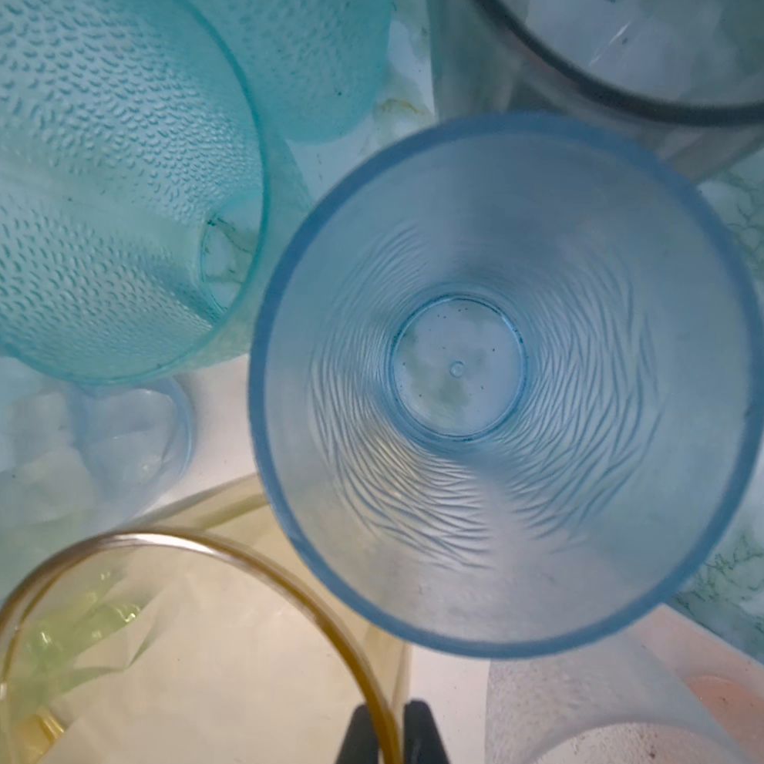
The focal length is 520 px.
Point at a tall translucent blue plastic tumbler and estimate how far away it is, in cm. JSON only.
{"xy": [506, 385], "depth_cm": 22.0}
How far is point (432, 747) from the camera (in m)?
0.082
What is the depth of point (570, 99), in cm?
7.5
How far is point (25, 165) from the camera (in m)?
0.125
